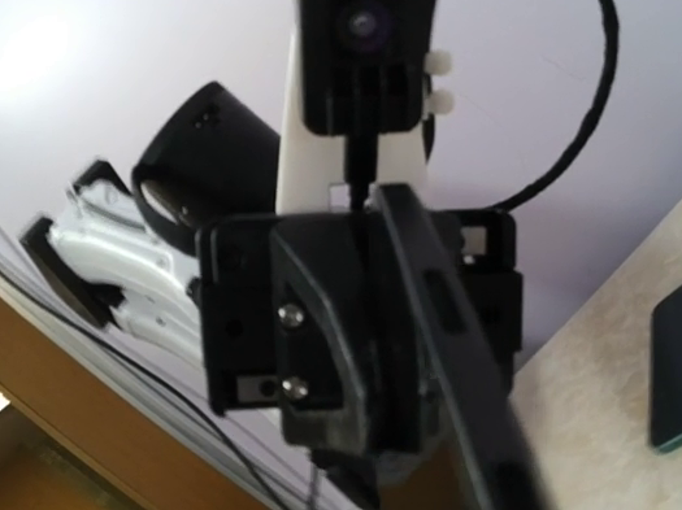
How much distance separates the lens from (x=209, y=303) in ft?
0.651

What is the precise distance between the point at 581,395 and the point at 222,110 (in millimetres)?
381

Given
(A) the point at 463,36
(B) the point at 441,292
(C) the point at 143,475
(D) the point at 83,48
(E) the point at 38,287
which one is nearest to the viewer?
(B) the point at 441,292

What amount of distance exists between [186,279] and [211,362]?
0.174 m

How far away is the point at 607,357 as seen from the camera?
516 mm

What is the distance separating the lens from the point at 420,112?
7.35 inches

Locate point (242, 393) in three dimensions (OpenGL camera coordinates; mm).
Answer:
(-32, -45, -211)

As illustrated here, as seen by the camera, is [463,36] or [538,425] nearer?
[538,425]

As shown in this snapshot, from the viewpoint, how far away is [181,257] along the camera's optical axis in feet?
1.252

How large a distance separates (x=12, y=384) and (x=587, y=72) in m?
1.557

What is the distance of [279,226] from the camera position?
18.5cm

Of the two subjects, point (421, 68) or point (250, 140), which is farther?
point (250, 140)

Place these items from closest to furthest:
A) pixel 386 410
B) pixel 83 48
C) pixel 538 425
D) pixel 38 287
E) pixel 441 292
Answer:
1. pixel 441 292
2. pixel 386 410
3. pixel 538 425
4. pixel 83 48
5. pixel 38 287

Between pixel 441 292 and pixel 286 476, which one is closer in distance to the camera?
pixel 441 292

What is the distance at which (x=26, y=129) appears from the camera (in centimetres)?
72.4

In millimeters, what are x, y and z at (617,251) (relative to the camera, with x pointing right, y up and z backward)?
(285, 5, -653)

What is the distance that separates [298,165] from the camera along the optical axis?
0.209 m

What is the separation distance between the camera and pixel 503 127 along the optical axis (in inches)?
25.19

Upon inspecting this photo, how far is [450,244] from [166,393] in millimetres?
654

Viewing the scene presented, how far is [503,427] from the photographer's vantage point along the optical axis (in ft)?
0.229

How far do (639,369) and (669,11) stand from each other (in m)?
0.349

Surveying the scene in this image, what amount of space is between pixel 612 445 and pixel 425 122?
1.036 ft

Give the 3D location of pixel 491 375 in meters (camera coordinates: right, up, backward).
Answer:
(0.018, -0.015, -0.078)
